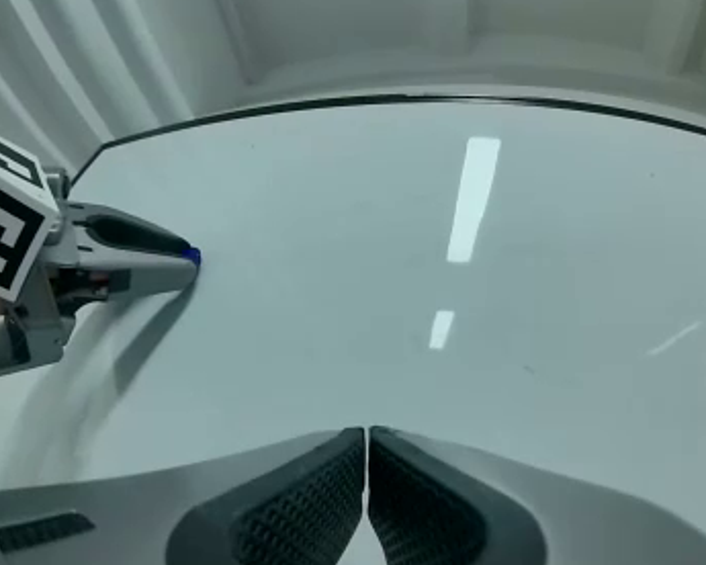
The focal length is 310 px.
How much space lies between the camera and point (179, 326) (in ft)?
0.79

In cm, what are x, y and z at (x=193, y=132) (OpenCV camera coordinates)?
(-25.0, -23.1, 42.5)

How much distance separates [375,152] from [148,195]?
0.29 metres

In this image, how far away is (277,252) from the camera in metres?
0.26

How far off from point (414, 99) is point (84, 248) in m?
0.39

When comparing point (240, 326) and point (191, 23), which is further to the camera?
point (191, 23)

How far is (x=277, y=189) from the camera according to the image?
0.31 m

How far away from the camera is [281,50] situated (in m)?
1.61

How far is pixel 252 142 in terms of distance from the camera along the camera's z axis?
37.0 centimetres

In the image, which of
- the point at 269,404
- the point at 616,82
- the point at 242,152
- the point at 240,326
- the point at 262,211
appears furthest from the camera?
the point at 616,82

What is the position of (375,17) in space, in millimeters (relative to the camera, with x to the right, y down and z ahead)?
(109, -1490, 1410)

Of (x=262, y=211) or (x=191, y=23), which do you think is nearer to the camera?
(x=262, y=211)

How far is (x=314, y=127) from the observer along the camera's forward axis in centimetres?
36.1

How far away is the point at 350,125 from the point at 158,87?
2.301 ft

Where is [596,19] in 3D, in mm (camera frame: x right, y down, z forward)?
(1483, -1623, 1215)

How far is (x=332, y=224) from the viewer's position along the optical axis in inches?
10.57

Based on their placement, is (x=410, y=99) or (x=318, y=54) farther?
(x=318, y=54)

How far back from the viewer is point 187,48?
124.0 cm

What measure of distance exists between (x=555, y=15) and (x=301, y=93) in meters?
1.61

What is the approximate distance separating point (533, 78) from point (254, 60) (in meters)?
1.65

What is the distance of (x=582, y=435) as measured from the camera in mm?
149

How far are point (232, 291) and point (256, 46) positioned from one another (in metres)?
2.04

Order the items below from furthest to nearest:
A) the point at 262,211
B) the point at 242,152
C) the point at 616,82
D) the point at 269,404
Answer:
1. the point at 616,82
2. the point at 242,152
3. the point at 262,211
4. the point at 269,404
